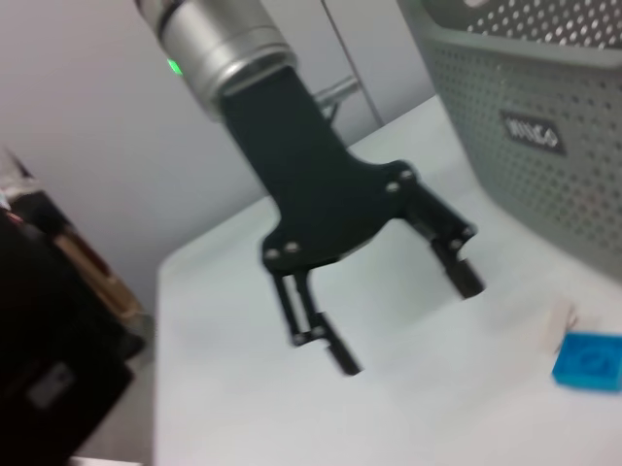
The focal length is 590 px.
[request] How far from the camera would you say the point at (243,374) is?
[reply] Approximately 45.7 centimeters.
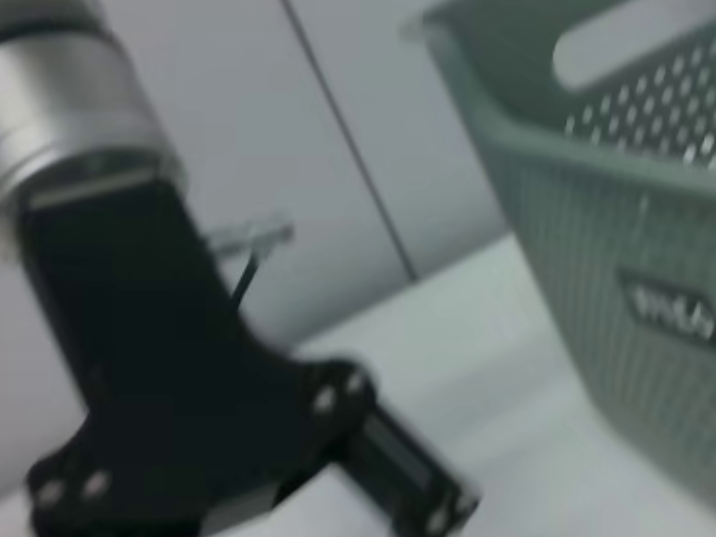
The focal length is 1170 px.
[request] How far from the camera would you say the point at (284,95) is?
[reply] Approximately 73.5 centimeters.
